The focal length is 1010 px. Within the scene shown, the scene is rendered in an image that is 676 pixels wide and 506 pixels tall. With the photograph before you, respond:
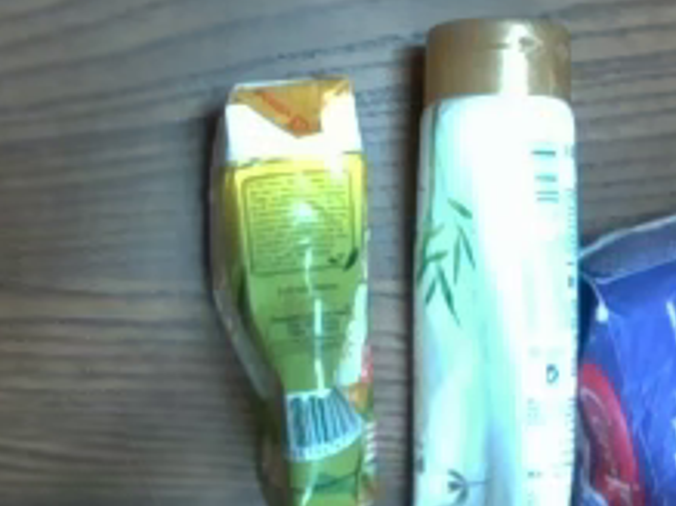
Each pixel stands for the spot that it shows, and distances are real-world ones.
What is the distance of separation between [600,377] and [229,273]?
0.119 meters

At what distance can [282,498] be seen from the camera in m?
0.297

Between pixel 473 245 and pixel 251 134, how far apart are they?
0.252 ft

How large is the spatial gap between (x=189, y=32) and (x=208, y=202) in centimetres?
5.9

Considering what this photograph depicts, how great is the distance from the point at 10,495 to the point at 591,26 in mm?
259

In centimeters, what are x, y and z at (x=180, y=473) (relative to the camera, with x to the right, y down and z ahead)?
(-5.3, 7.4, 34.2)

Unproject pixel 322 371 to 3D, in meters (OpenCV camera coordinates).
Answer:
(-0.005, 0.033, 0.287)

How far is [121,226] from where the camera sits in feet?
1.104

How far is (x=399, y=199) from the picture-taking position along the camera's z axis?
0.353m

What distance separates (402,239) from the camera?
353 millimetres

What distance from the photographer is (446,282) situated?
12.52 inches

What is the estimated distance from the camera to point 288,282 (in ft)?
0.944

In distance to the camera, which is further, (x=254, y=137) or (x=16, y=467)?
(x=16, y=467)

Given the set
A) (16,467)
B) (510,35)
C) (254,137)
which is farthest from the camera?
(16,467)

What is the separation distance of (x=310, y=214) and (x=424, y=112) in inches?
2.44

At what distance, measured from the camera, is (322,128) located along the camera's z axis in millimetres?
289

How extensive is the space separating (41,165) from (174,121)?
0.046 metres

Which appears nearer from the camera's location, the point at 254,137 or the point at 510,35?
the point at 254,137

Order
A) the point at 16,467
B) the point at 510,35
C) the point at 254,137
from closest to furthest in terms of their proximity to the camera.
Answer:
the point at 254,137 < the point at 510,35 < the point at 16,467

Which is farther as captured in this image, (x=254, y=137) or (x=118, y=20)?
(x=118, y=20)

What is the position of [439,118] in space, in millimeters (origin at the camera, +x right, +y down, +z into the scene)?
(32, -43, 317)

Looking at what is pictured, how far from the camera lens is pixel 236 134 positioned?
28.9 centimetres

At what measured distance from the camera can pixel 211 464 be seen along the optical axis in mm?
344
